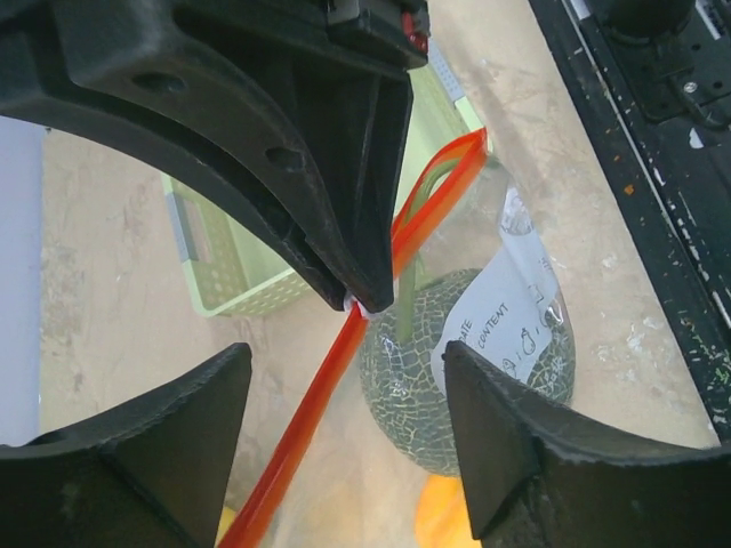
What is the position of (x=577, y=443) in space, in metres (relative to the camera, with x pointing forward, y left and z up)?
(0.068, -0.032, -0.025)

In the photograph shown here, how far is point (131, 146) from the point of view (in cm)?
10.0

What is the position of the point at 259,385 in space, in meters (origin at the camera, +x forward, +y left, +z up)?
(0.459, 0.115, -0.111)

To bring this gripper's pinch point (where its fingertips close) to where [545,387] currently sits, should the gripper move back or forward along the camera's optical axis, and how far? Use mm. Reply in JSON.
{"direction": "forward", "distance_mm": 63}

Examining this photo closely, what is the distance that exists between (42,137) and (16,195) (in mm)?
121

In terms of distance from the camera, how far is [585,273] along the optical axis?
37.7 centimetres

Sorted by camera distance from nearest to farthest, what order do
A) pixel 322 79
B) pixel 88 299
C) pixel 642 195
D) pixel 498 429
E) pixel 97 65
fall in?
1. pixel 97 65
2. pixel 498 429
3. pixel 322 79
4. pixel 642 195
5. pixel 88 299

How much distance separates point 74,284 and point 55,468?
64.3 cm

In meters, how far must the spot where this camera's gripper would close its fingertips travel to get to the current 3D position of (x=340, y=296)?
0.021

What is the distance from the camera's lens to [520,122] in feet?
1.396

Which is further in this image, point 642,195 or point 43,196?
point 43,196

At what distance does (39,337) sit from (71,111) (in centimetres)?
65.1

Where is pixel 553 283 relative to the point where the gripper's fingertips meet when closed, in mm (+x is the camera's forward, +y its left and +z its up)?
(78, -101, 22)

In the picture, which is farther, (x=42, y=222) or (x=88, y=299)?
(x=42, y=222)

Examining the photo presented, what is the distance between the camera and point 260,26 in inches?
3.12

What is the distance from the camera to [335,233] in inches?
4.97

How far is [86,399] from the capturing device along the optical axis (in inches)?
21.18

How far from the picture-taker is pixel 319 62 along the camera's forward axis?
0.101 metres

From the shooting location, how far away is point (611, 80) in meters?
0.403

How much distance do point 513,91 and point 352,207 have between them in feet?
1.219

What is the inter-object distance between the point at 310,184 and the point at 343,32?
0.035 meters

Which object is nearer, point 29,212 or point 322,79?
point 322,79

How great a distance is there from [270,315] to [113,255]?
0.856 ft

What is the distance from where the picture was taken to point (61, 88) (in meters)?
0.078

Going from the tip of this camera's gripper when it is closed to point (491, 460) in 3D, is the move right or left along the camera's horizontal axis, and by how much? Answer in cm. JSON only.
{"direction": "right", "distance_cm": 3.4}

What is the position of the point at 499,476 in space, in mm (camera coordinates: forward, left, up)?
(90, -26, -40)

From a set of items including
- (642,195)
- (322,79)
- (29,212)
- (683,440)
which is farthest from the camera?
(29,212)
